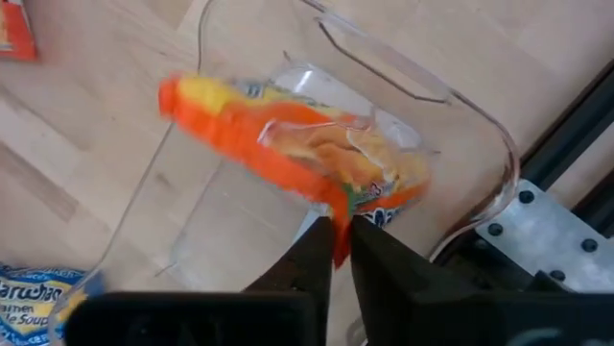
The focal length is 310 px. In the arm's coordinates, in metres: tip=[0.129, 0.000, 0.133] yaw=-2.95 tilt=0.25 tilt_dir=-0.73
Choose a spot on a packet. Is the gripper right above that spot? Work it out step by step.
Packet: at (33, 287)
Where the gripper would land: (349, 168)
Gap right in the image ≈ -0.282 m
Gap up in the image ≈ -0.112 m
Image right, in the arm's axes = (cos(yaw), sin(yaw)) = (cos(-2.95), sin(-2.95)) = (-0.982, -0.190)
Image up, in the arm's axes = (-sin(yaw), cos(yaw)) = (0.190, -0.982)
Move = gap right × image right + gap up × image up = -0.282 × (-0.982, -0.190) + (-0.112) × (0.190, -0.982) = (0.256, 0.164) m
Target = tip + move = (0.129, 0.000) + (0.256, 0.164) = (0.385, 0.164) m
Distance to move = √(0.256² + 0.164²) = 0.304 m
Lined up (within 0.02 m)? 0.304 ≥ 0.02, so no
